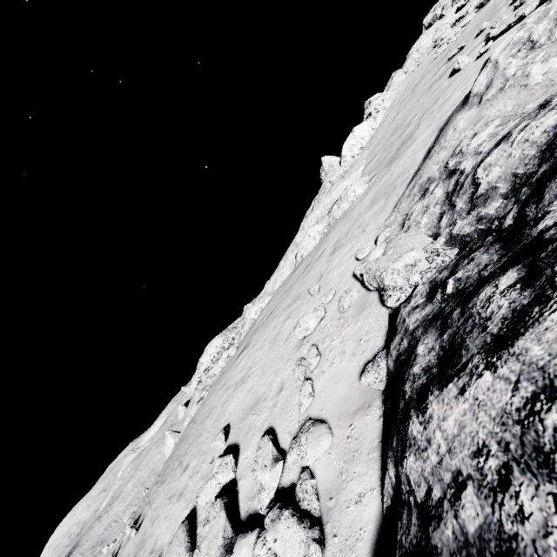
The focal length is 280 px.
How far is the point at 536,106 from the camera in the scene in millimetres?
5090

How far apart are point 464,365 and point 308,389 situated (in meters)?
3.83

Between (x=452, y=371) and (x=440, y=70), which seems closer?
(x=452, y=371)

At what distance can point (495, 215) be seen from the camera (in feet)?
14.0

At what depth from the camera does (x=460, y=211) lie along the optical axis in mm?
5141

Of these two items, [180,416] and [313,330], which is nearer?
[313,330]

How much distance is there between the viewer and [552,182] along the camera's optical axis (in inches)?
131

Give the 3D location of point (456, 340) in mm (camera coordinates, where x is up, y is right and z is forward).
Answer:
(-695, 1987, 3109)

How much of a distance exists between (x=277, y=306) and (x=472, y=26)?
22.1m

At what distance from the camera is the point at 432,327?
3736 millimetres

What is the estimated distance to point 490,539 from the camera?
187 cm

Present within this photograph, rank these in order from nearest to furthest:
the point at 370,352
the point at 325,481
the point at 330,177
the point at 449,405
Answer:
the point at 449,405, the point at 325,481, the point at 370,352, the point at 330,177

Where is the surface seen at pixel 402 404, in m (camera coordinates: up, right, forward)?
(-1.59, 1.57, 3.53)

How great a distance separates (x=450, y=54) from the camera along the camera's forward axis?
17.4m

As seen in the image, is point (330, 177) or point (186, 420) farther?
point (330, 177)

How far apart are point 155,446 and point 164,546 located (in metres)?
76.5

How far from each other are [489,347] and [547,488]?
1.15 metres

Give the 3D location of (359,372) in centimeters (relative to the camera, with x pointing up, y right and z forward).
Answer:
(-184, 158, 541)

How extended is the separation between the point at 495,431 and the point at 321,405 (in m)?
3.90

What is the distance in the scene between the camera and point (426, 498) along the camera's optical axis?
2605 millimetres

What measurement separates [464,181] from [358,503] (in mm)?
5817

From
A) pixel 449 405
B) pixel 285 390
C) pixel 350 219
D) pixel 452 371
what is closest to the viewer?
pixel 449 405

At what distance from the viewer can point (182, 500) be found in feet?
26.5
